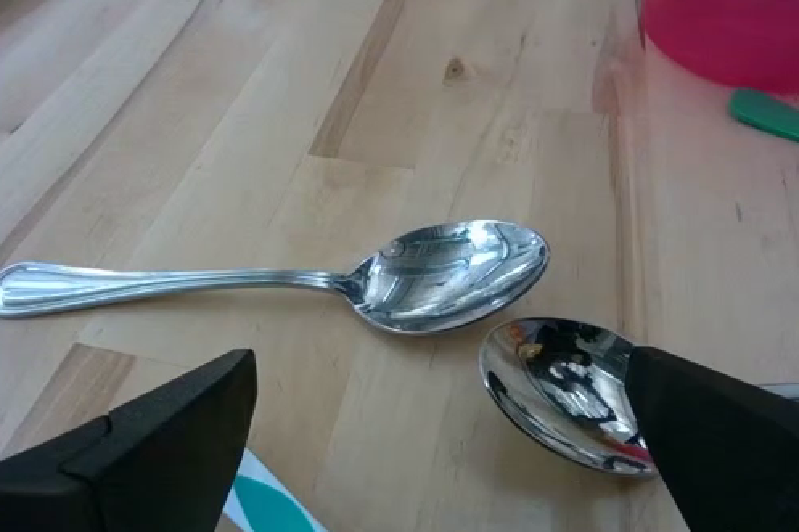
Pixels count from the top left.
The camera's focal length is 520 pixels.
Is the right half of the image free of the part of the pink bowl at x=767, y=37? no
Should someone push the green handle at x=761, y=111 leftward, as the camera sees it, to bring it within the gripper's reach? yes
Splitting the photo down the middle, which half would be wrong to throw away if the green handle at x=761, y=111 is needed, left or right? right
